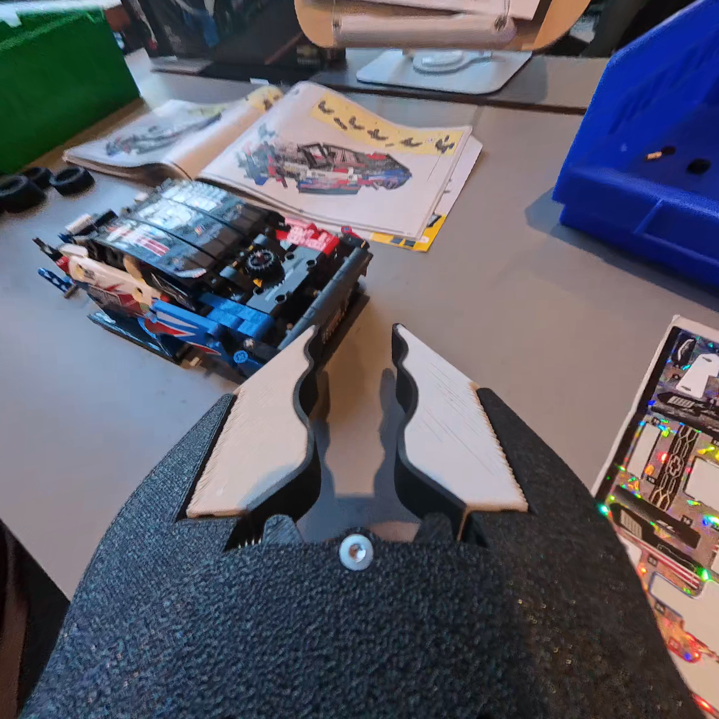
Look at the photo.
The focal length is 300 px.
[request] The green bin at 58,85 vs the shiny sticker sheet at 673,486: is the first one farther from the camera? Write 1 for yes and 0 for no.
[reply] 1
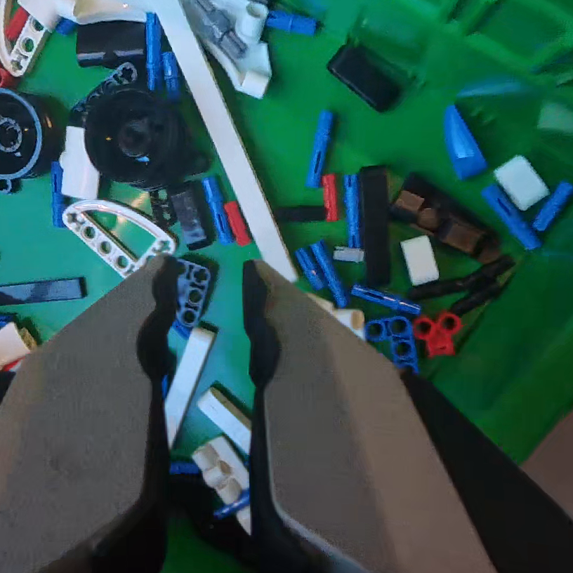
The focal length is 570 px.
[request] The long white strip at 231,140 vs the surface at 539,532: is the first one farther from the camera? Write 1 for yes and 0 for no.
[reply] 1
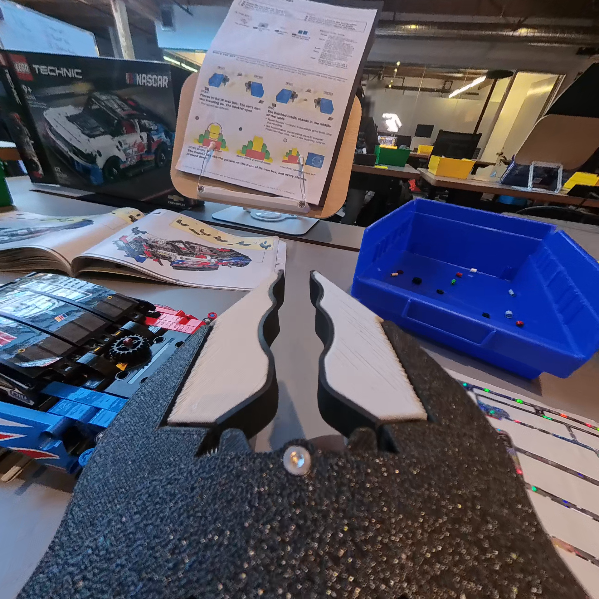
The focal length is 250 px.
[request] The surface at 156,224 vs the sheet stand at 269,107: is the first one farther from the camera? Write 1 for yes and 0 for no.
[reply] 0
